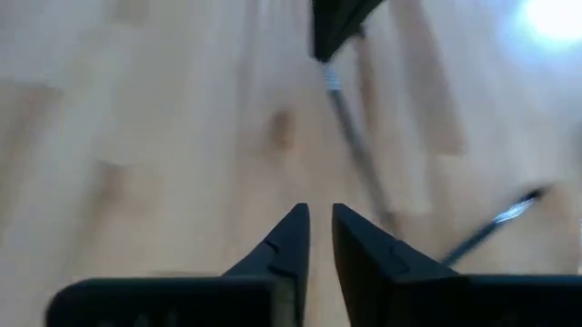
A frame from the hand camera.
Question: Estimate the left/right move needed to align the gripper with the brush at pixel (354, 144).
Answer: Close to 3.3 centimeters right.

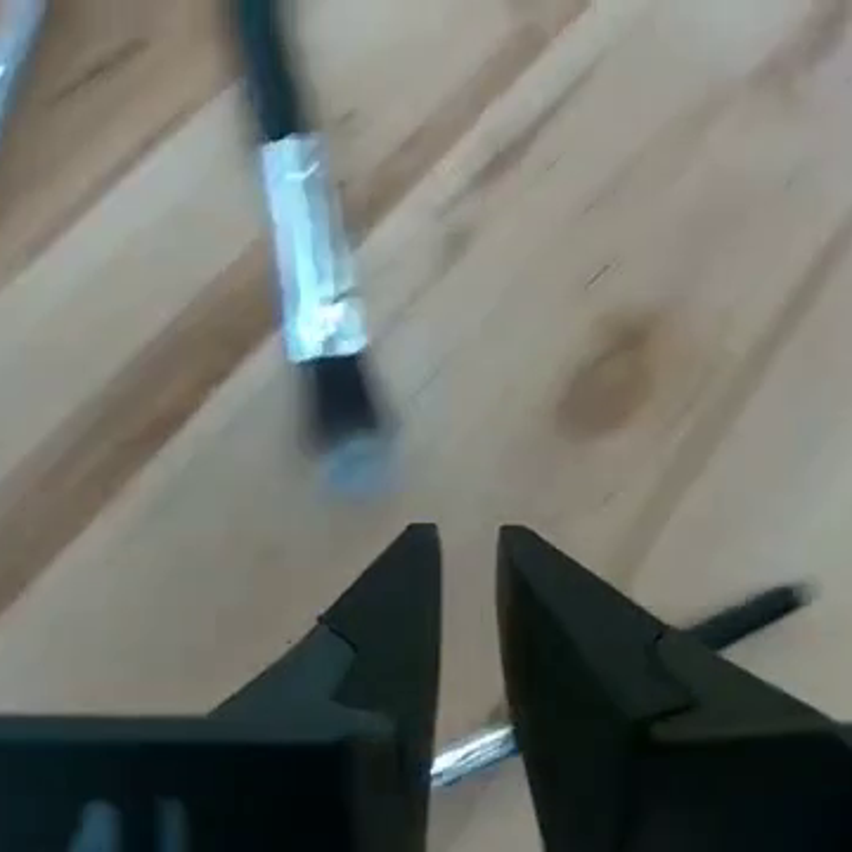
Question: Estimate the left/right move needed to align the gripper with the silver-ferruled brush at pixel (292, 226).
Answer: Close to 3.6 centimeters left.

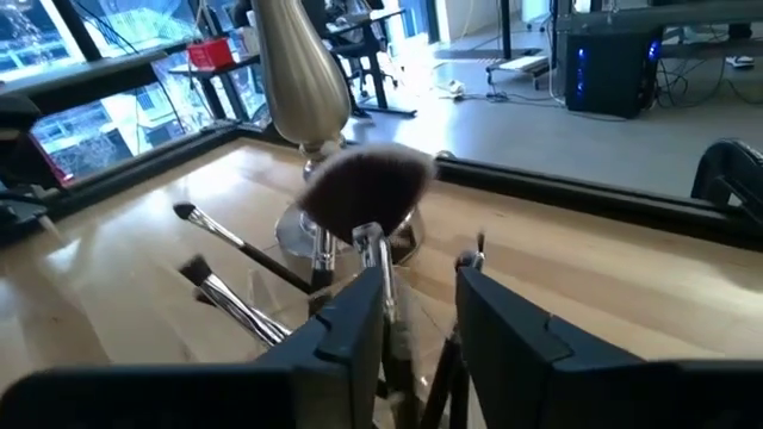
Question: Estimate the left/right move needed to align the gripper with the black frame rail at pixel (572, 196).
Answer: Close to 14.2 centimeters right.

